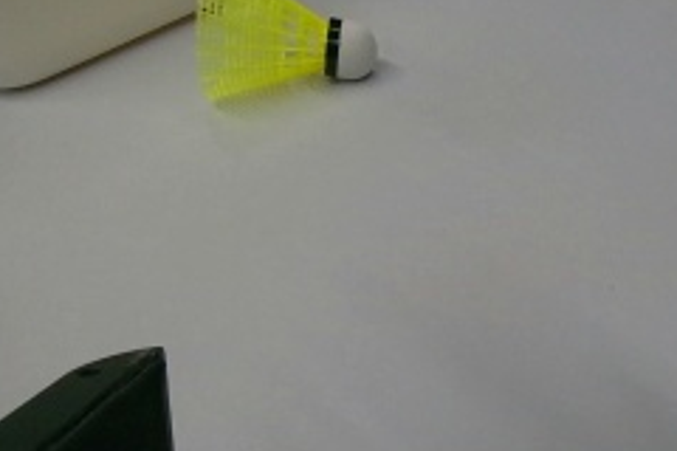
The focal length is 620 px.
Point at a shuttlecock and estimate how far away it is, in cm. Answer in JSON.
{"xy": [277, 40], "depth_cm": 28.9}
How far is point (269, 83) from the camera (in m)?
0.299
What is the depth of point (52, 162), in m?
0.289
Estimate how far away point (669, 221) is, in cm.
21.1
